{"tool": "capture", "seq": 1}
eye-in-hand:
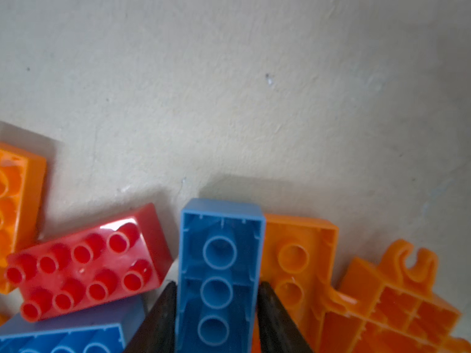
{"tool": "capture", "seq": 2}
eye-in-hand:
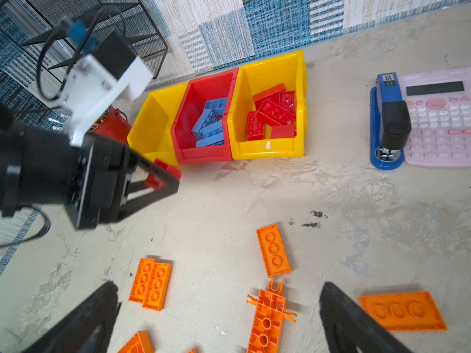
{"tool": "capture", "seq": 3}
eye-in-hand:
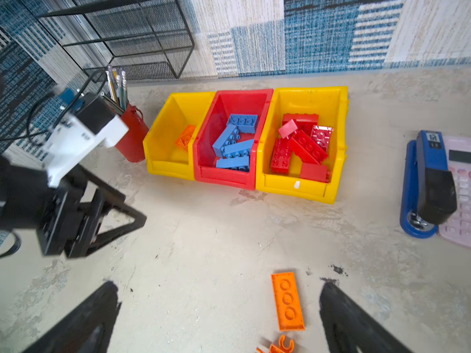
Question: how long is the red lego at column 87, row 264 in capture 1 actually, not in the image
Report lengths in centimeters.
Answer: Around 7 centimetres long.

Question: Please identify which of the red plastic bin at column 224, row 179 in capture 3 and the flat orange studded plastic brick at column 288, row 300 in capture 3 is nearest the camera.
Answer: It looks like the flat orange studded plastic brick is nearer.

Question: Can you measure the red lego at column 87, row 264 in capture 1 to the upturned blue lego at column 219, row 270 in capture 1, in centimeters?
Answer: They're about 6 centimetres apart.

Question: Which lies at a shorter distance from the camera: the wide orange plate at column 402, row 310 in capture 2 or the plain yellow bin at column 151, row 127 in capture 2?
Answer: the wide orange plate

